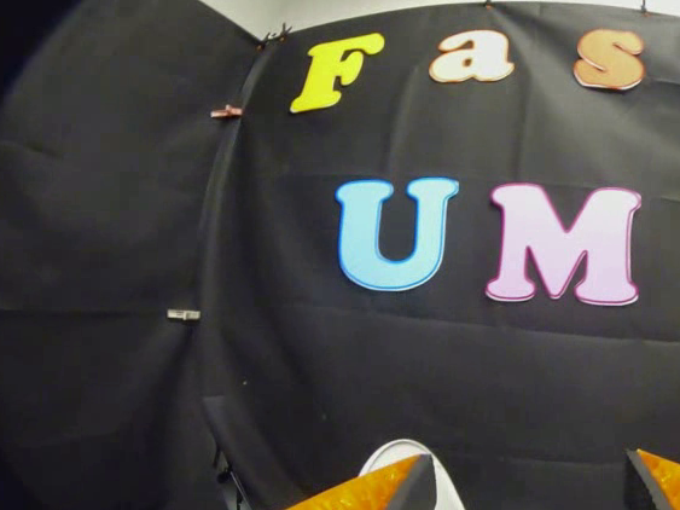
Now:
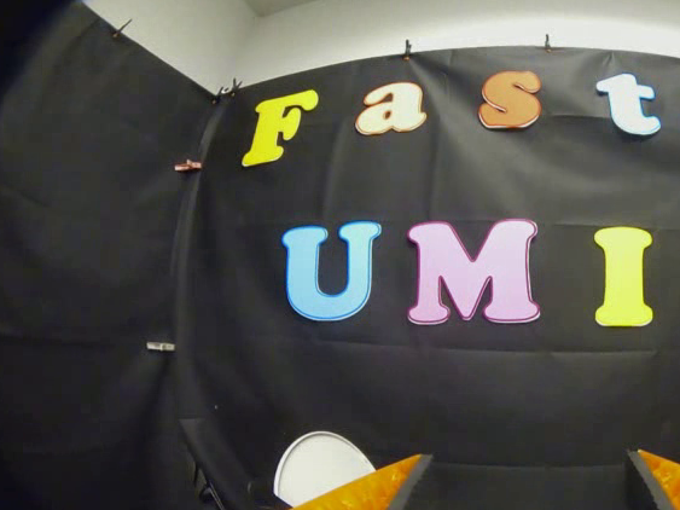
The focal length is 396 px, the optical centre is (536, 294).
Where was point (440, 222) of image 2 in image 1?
[530, 185]
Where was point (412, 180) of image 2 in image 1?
[497, 135]
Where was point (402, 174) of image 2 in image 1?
[485, 128]
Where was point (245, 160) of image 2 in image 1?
[295, 105]
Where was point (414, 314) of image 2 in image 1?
[494, 289]
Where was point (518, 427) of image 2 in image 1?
[599, 421]
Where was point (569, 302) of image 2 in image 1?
[669, 286]
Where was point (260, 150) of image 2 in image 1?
[312, 95]
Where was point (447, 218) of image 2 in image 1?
[538, 180]
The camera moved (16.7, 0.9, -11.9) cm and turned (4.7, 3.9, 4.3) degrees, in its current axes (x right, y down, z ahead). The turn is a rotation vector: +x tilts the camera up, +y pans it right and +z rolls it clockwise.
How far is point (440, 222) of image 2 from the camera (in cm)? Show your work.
Same point in image 1: (530, 185)
Lens distortion: too large to triangulate
Depth ~ 105.4 cm
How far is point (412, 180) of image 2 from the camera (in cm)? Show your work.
Same point in image 1: (497, 135)
Lens distortion: too large to triangulate
Depth ~ 105.8 cm
